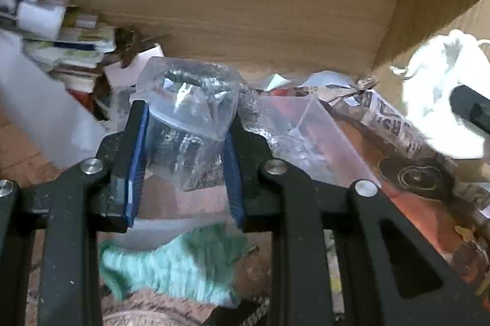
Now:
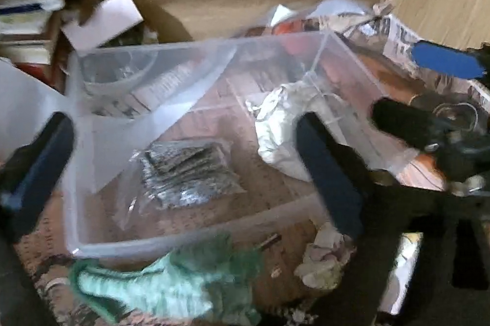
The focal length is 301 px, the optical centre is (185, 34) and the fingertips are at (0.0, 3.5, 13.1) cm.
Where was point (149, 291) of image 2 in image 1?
[160, 264]
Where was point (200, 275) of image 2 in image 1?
[202, 250]
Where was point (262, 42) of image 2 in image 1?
[259, 101]
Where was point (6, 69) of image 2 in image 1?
[59, 90]
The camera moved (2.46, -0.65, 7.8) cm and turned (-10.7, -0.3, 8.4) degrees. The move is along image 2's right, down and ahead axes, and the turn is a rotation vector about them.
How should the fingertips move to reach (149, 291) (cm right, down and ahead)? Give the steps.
Match in image 1: (160, 264)
Lens distortion: too large to triangulate
Depth by eye: about 11.3 cm
Right of the camera: about -1.8 cm
Down from the camera: about 13.4 cm
From the fingertips = (right, down, depth) - fingertips = (-1.8, 13.4, 11.3) - (0.0, 3.5, 13.1) = (-1.8, 9.9, -1.8) cm
Between the fingers? no
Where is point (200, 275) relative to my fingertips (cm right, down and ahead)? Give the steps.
Match in image 1: (202, 250)
Lens distortion: too large to triangulate
Depth by eye: about 11.2 cm
Right of the camera: about 0.7 cm
Down from the camera: about 11.7 cm
From the fingertips = (right, down, depth) - fingertips = (0.7, 11.7, 11.2) - (0.0, 3.5, 13.1) = (0.7, 8.2, -1.9) cm
Between the fingers? no
